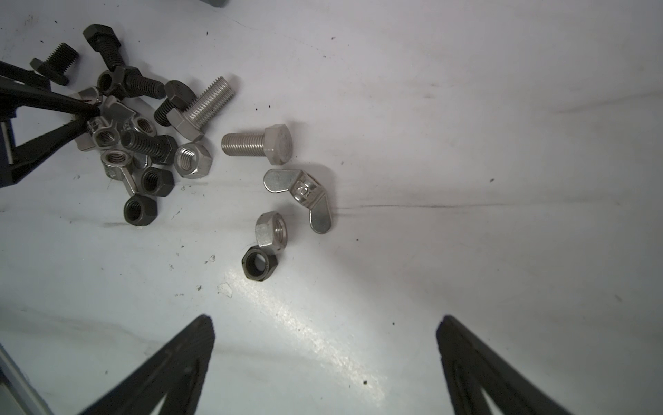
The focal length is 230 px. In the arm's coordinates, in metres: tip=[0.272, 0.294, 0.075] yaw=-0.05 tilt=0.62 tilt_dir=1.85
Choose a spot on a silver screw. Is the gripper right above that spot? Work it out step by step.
Silver screw: at (258, 144)
Going straight down, the gripper lands at: (342, 289)
Gap right in the picture ≈ -0.053 m
Gap up in the picture ≈ 0.090 m
Picture right, in the arm's axes = (cos(yaw), sin(yaw)) = (cos(-0.05), sin(-0.05)) = (0.999, -0.050)
Picture up, in the arm's axes = (-sin(yaw), cos(yaw)) = (0.050, 0.999)
Move = gap right · picture right + gap up · picture up = -0.053 · (0.999, -0.050) + 0.090 · (0.050, 0.999) = (-0.048, 0.093) m
Goal = tip + move = (0.272, 0.294) + (-0.048, 0.093) = (0.224, 0.387) m
Length of the move = √((-0.048)² + 0.093²) = 0.105 m
Lined up (within 0.02 m)? 0.105 ≥ 0.02, so no
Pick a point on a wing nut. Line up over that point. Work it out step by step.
Wing nut: at (301, 194)
Going straight down, the gripper lands at: (342, 289)
Gap right in the picture ≈ -0.023 m
Gap up in the picture ≈ 0.058 m
Picture right, in the arm's axes = (cos(yaw), sin(yaw)) = (cos(-0.05), sin(-0.05)) = (0.999, -0.050)
Picture up, in the arm's axes = (-sin(yaw), cos(yaw)) = (0.050, 0.999)
Move = gap right · picture right + gap up · picture up = -0.023 · (0.999, -0.050) + 0.058 · (0.050, 0.999) = (-0.020, 0.059) m
Goal = tip + move = (0.272, 0.294) + (-0.020, 0.059) = (0.252, 0.353) m
Length of the move = √((-0.020)² + 0.059²) = 0.062 m
Lined up to begin with (within 0.02 m)? 0.062 ≥ 0.02, so no
